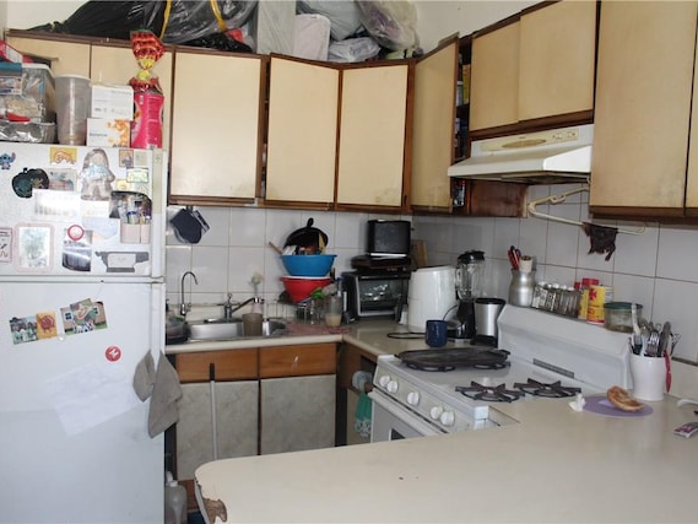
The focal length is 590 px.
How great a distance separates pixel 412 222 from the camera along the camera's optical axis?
3473 millimetres

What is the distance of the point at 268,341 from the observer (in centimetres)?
264

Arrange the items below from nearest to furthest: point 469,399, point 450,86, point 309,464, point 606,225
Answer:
point 309,464, point 469,399, point 606,225, point 450,86

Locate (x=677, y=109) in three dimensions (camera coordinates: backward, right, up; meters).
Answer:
(-1.50, 0.83, 0.38)

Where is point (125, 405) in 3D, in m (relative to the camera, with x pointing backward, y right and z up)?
(-2.16, -0.82, -0.53)

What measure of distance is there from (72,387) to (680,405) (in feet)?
6.45

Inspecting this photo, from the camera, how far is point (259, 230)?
3176mm

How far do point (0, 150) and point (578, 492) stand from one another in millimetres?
2004

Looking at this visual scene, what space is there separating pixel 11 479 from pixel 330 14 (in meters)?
2.54

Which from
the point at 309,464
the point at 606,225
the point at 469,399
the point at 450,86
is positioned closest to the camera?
the point at 309,464

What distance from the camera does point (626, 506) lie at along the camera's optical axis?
1089 millimetres

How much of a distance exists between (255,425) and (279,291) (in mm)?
832

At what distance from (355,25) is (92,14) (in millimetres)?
1292

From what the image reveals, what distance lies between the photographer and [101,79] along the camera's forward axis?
2.54 metres

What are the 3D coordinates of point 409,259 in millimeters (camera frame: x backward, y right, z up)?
(-3164, 322, 13)

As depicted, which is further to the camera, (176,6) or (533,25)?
(176,6)

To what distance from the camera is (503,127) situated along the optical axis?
215 centimetres

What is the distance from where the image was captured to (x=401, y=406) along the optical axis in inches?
82.6

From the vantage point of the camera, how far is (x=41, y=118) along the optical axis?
2067mm

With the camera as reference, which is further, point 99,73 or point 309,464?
point 99,73

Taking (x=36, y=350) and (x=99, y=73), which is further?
(x=99, y=73)

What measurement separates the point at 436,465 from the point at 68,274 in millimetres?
1493

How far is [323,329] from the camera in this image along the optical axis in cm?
290
